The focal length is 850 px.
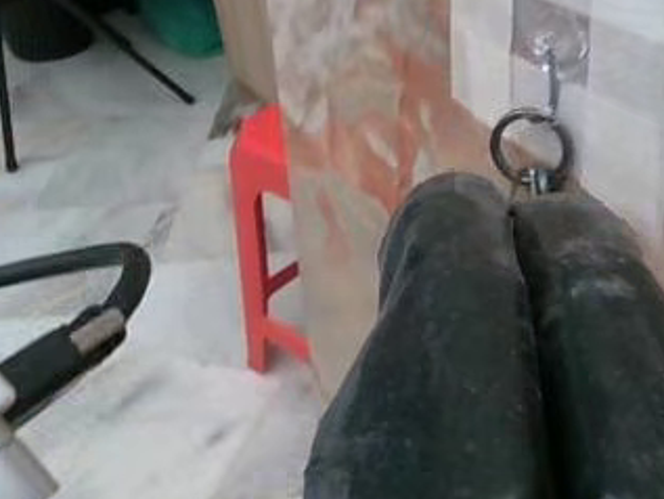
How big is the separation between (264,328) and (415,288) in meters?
1.185

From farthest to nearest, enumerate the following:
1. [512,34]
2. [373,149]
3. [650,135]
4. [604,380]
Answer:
1. [373,149]
2. [512,34]
3. [650,135]
4. [604,380]

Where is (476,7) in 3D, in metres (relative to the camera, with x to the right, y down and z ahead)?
(0.047, -0.081, 0.271)

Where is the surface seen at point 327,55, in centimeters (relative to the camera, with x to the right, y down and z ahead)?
(-0.2, -8.7, 37.2)

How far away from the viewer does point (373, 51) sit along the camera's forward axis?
1.108 feet

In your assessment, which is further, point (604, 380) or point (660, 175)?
point (660, 175)

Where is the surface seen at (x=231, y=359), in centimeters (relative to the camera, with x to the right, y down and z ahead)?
(-15.6, 16.9, 136.8)

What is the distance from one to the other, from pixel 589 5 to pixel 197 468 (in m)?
1.084

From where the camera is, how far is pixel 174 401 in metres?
1.318

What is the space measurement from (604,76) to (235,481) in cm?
104.2

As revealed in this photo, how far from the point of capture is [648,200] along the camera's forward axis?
23.6cm

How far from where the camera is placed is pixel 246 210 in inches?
43.69

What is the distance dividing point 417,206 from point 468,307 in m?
0.025

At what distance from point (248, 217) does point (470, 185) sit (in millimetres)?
1033

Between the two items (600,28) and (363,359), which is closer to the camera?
(363,359)

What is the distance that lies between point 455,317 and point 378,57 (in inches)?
11.29

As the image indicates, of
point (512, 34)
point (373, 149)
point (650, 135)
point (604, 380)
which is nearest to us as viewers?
point (604, 380)

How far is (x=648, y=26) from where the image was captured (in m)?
0.211

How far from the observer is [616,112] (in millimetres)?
233

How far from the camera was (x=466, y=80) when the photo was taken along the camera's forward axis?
0.291 meters

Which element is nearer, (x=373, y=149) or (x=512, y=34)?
(x=512, y=34)

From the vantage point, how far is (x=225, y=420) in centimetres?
127.4

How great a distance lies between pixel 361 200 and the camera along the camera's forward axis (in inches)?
15.68
